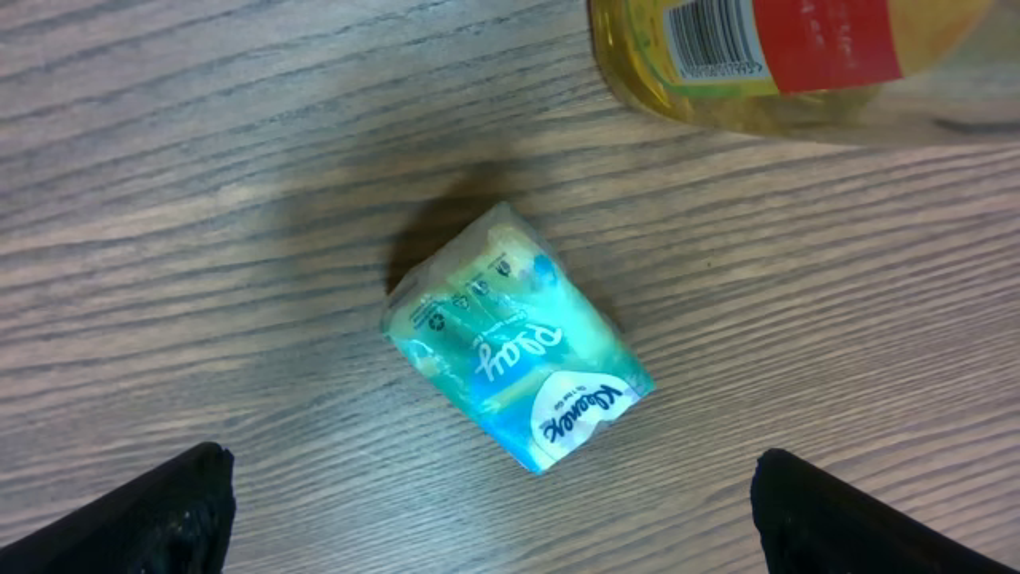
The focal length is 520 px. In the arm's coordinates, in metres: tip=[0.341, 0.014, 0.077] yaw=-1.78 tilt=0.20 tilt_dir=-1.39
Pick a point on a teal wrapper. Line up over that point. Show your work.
Teal wrapper: at (494, 326)
Where the gripper would land: (470, 344)
Error right in the image ≈ 0.007 m
Error up in the image ≈ 0.005 m
Image right, in the arm's axes = (cos(yaw), sin(yaw)) = (cos(-1.78), sin(-1.78)) = (-0.208, -0.978)
Image up, in the arm's axes = (-sin(yaw), cos(yaw)) = (0.978, -0.208)
Move = error right × image right + error up × image up = 0.007 × (-0.208, -0.978) + 0.005 × (0.978, -0.208) = (0.003, -0.008) m
Target = tip + move = (0.341, 0.014) + (0.003, -0.008) = (0.344, 0.006) m
Length of the move = √(0.003² + (-0.008)²) = 0.009 m
Lined up to begin with (within 0.02 m)? 0.009 < 0.02, so yes
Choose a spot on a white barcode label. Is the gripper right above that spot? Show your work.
White barcode label: at (710, 24)
Where the gripper would land: (470, 344)
Error right in the image ≈ 0.041 m
Error up in the image ≈ 0.077 m
Image right, in the arm's axes = (cos(yaw), sin(yaw)) = (cos(-1.78), sin(-1.78)) = (-0.208, -0.978)
Image up, in the arm's axes = (-sin(yaw), cos(yaw)) = (0.978, -0.208)
Move = error right × image right + error up × image up = 0.041 × (-0.208, -0.978) + 0.077 × (0.978, -0.208) = (0.067, -0.056) m
Target = tip + move = (0.341, 0.014) + (0.067, -0.056) = (0.408, -0.042) m
Length of the move = √(0.067² + (-0.056)²) = 0.087 m
Lined up (within 0.02 m)? 0.087 ≥ 0.02, so no
